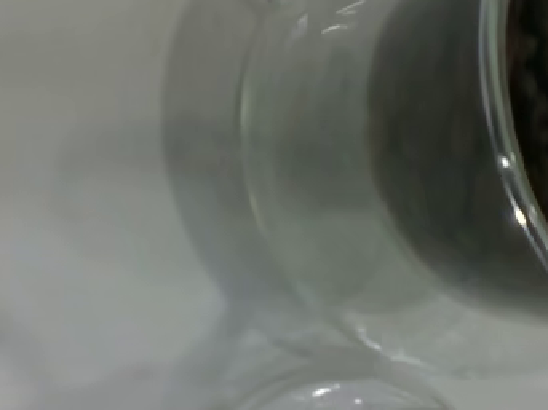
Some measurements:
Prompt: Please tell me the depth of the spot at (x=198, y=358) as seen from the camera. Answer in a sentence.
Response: The depth is 20.4 centimetres.

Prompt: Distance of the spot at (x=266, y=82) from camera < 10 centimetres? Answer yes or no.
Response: no

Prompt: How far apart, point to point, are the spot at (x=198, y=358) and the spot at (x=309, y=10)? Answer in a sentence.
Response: It comes to 8.6 centimetres.

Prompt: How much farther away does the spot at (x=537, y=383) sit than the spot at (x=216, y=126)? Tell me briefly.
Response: Something like 4.7 centimetres.

